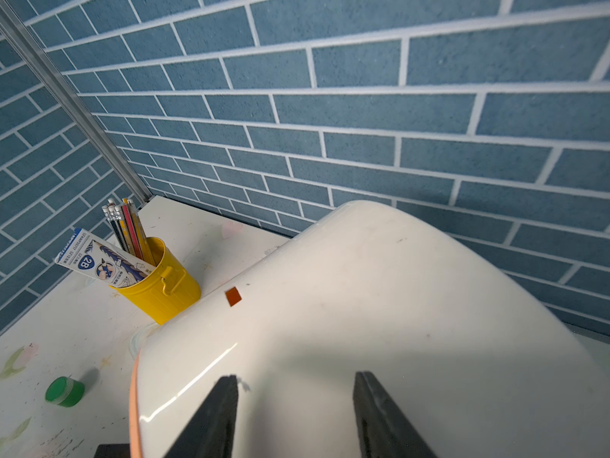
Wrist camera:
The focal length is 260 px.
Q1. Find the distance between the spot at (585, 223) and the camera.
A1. 25.7 cm

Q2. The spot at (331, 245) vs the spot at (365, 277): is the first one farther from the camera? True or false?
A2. true

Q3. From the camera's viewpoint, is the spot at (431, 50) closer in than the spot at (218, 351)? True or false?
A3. false

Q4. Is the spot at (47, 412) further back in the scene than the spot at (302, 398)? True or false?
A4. true

